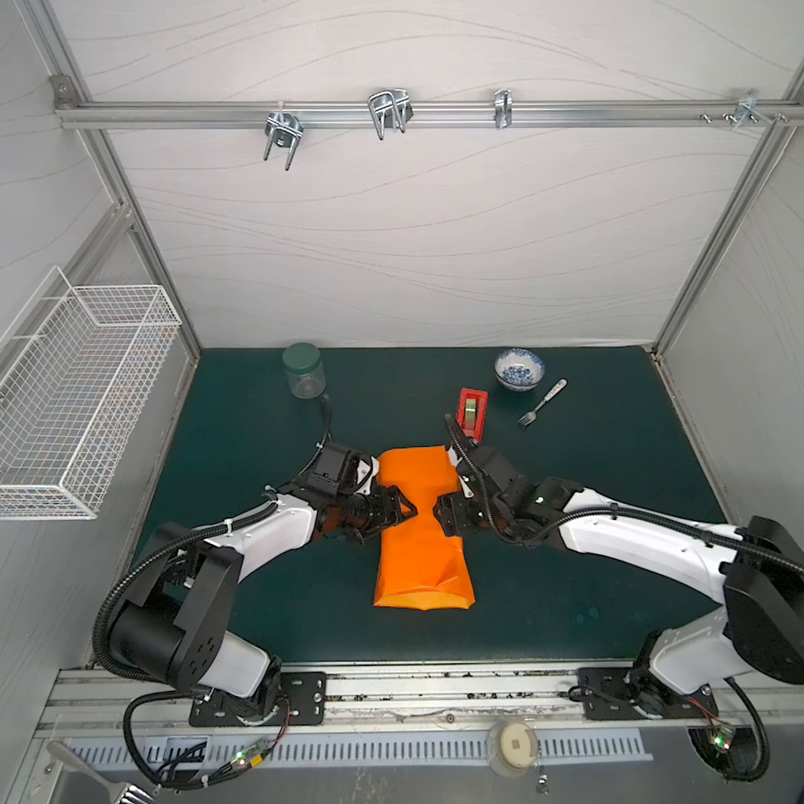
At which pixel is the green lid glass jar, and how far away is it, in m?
(303, 364), 1.074 m
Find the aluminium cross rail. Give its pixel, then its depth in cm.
(720, 112), 81.9 cm
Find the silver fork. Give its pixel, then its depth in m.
(529, 418), 1.115 m
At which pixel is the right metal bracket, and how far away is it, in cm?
(750, 107), 78.6 cm
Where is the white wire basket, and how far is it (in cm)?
(43, 425), 70.0 cm
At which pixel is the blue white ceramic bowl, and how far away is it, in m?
(519, 369), 1.182 m
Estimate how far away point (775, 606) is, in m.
0.429
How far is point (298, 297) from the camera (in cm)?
115.8
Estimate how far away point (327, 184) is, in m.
0.941
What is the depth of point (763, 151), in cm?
89.0
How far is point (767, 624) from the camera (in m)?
0.427
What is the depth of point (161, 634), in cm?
44.2
